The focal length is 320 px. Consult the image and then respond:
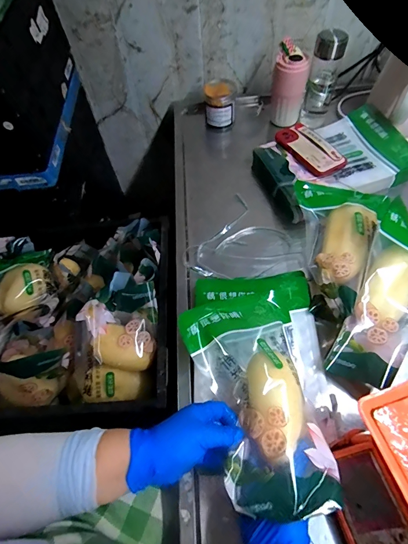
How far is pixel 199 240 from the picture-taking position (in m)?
0.666

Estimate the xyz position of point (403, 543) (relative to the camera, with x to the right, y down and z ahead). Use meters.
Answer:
(0.214, 0.291, 0.346)

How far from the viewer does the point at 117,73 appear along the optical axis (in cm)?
89.5

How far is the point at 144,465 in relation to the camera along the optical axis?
339 mm

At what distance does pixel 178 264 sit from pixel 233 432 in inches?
13.14

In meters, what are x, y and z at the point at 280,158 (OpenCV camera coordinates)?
(0.174, -0.259, 0.737)

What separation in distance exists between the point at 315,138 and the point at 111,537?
0.812 m

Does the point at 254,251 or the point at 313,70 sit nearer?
the point at 254,251

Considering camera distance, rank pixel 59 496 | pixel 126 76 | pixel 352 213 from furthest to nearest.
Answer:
pixel 126 76 > pixel 352 213 > pixel 59 496

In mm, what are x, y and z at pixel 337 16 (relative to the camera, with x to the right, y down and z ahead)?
(332, -635, 802)

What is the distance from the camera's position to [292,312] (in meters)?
0.554

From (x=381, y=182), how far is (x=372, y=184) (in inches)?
0.94

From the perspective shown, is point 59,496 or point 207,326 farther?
point 207,326

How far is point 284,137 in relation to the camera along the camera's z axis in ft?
2.498

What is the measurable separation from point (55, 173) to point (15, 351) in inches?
14.51

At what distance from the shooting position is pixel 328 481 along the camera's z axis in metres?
0.352

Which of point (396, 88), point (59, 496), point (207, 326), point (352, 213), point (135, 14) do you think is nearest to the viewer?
point (59, 496)

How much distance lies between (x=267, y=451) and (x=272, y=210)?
484mm

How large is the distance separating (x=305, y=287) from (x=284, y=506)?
0.344m

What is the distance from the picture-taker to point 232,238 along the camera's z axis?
664 mm

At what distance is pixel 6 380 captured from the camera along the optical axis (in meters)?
0.557

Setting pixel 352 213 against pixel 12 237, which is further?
pixel 12 237

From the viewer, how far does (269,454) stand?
1.191 feet
